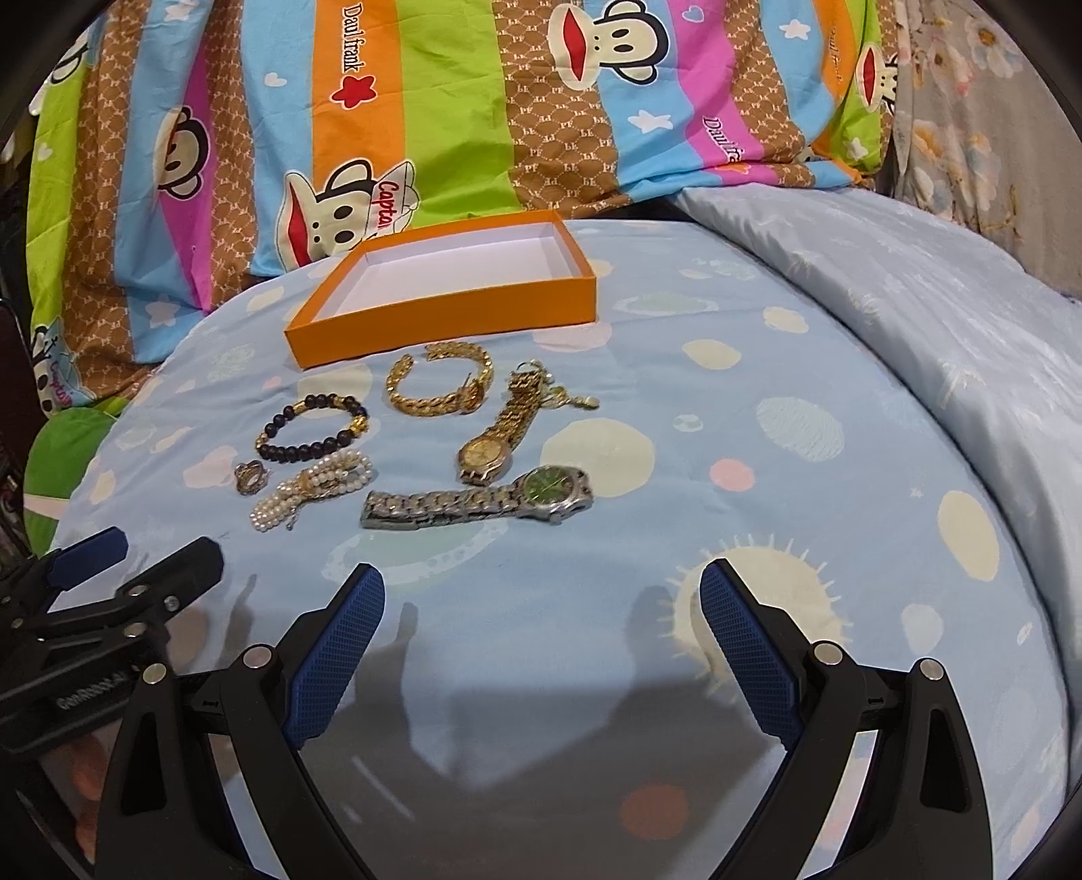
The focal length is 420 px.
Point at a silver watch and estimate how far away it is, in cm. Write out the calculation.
Position in the image: (550, 493)
Opposite edges: (364, 502), (592, 492)
Apparent size = √((592 - 364)² + (502 - 492)²) = 228 px
Actual size ≈ 9.0 cm
Distance from the camera = focal length · actual size / apparent size = 420 · 9.0 / 228 = 16.6 cm
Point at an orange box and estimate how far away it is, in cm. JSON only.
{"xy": [505, 273], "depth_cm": 33.0}
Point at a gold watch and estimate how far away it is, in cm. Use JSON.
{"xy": [486, 456], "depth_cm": 17.4}
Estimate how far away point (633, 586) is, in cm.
13.4
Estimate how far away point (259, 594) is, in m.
0.138
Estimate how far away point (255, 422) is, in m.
0.218
